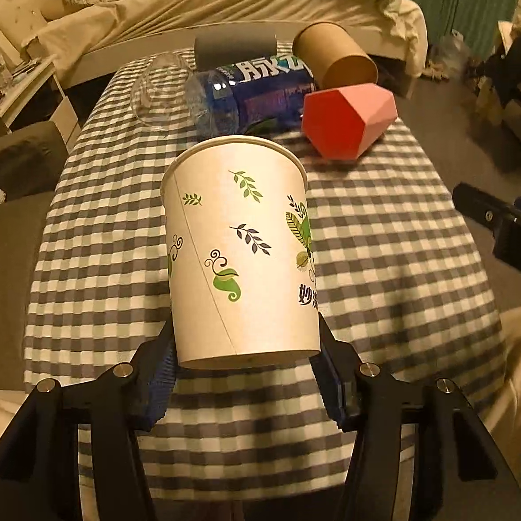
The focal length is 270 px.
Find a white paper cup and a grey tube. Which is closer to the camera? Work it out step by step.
White paper cup: at (241, 247), depth ≈ 8.7 cm
Grey tube: at (235, 46), depth ≈ 26.3 cm
Comparison: 8.7 < 26.3
Answer: white paper cup
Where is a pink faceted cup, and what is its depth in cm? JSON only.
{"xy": [348, 119], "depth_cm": 18.8}
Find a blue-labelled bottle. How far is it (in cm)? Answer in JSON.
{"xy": [255, 96], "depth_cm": 20.1}
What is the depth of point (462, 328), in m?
0.15
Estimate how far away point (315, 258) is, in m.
0.19
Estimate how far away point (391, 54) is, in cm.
97.2
